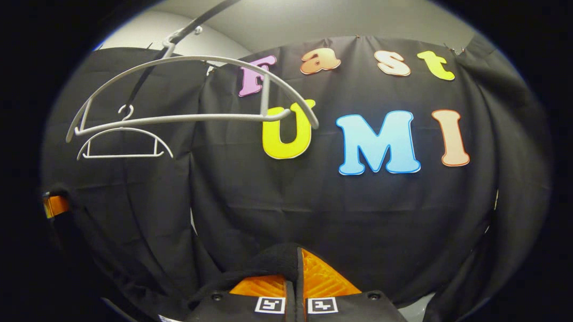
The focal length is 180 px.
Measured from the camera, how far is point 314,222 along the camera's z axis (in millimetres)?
627

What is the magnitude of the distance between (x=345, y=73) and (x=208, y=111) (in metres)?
0.84

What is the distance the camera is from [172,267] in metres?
0.64

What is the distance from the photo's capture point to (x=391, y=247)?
0.48 metres

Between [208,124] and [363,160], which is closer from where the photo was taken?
[363,160]

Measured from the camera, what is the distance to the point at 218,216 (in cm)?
81.3

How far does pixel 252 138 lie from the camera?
828 mm

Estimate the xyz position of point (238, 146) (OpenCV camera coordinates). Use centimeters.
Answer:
(-24.5, -9.0, 85.1)

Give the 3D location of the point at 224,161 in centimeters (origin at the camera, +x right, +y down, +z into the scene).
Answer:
(-32.9, -0.2, 86.1)

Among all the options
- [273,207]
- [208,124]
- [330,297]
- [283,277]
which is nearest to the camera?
[330,297]

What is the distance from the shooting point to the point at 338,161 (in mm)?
635

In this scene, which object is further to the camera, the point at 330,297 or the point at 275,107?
the point at 275,107

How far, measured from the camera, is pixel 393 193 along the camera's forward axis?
20.31 inches

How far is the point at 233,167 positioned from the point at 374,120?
0.70m

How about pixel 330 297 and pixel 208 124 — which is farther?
pixel 208 124

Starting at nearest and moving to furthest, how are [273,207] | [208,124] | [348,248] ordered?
[348,248], [273,207], [208,124]

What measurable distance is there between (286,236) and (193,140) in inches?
32.95

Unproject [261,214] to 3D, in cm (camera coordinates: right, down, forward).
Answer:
(-11.7, 27.0, 72.7)

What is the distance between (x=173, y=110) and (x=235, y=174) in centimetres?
64.0

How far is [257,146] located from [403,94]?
718 millimetres

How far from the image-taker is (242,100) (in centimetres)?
92.6

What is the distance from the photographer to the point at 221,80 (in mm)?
1038

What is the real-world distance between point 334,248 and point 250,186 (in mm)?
486
